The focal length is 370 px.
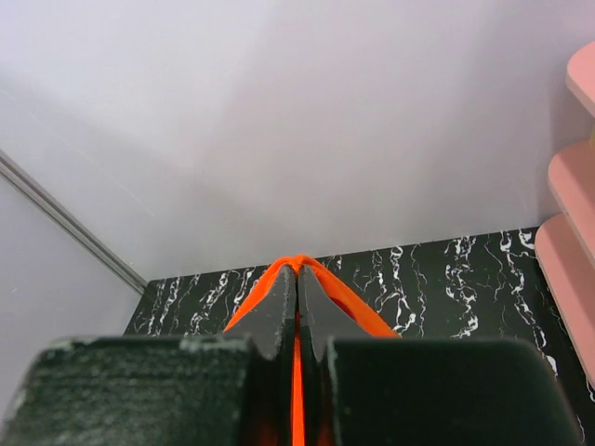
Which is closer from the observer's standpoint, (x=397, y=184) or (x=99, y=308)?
(x=397, y=184)

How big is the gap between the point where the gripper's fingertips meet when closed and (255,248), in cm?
75.8

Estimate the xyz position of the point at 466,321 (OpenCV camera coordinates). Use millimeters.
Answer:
(297, 169, 651)

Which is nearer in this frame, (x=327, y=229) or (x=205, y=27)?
(x=205, y=27)

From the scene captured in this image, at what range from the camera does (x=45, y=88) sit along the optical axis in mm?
637

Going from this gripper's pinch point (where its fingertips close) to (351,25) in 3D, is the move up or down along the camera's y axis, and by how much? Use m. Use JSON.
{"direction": "up", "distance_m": 0.301}

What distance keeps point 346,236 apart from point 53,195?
2.263ft

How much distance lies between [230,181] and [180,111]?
0.169 metres

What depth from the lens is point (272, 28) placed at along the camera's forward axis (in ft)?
1.700

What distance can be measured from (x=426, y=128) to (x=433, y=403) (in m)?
0.632

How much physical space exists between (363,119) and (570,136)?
13.11 inches

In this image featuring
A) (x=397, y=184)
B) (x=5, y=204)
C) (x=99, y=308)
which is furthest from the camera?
(x=99, y=308)

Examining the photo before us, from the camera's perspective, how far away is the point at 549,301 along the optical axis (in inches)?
24.40

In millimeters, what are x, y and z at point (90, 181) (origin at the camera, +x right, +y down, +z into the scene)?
(-463, -100, 794)

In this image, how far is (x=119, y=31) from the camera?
0.547 metres

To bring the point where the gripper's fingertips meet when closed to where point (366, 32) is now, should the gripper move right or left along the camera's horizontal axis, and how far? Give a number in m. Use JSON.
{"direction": "right", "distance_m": 0.094}

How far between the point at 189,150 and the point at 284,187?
0.198 meters

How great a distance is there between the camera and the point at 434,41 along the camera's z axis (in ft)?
1.656

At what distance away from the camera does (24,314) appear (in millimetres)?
783

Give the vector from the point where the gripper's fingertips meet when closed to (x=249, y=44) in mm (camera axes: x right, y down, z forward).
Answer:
(-75, -292, 389)

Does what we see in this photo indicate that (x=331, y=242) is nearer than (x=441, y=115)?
No

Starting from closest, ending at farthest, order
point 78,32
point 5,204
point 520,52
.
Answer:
point 520,52 → point 78,32 → point 5,204

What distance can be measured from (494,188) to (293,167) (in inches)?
14.88

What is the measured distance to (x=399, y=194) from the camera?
716 millimetres

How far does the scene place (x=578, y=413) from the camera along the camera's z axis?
1.655 ft

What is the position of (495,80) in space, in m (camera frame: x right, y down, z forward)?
(0.288, -0.217, 0.532)

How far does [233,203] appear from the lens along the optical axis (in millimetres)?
791
